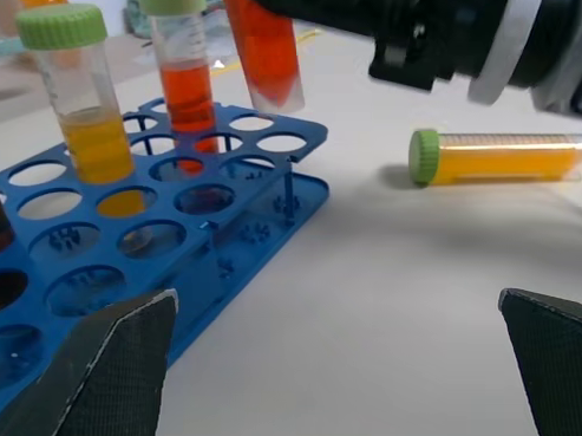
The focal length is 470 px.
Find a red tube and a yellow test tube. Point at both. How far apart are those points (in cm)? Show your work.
Red tube: pixel (184, 86), depth ≈ 27.4 cm
Yellow test tube: pixel (503, 157), depth ≈ 30.0 cm
Gap across the image ≈ 20.3 cm
Depth gap = 30.0 - 27.4 = 2.6 cm
Distance = √(gap across the image² + depth gap²) = √(20.3² + 2.6²) = 20.5 cm
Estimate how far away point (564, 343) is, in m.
0.079
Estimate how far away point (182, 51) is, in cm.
26.1
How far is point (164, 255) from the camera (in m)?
0.189
